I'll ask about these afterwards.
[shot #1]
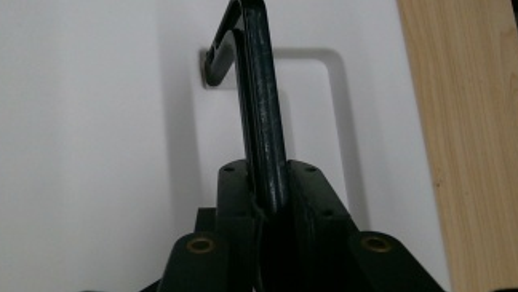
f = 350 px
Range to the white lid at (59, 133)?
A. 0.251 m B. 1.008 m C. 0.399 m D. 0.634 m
A
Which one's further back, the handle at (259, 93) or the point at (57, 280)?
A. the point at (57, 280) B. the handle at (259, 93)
A
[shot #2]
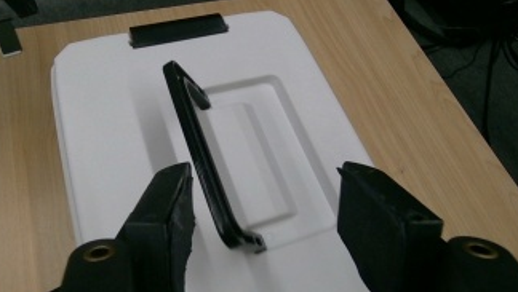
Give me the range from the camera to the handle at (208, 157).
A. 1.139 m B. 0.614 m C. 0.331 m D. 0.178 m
D
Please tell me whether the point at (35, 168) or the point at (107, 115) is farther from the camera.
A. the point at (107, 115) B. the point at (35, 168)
B
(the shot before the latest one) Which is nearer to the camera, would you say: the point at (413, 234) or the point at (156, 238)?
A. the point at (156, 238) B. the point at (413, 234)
A
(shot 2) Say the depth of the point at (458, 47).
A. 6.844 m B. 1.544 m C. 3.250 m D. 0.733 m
B
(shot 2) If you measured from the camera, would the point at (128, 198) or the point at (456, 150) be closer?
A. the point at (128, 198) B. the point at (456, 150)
A
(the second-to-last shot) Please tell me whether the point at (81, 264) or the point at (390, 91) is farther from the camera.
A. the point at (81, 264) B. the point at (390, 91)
B
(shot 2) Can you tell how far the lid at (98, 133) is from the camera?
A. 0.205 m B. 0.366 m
A
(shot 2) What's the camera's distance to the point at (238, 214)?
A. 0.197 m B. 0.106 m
A
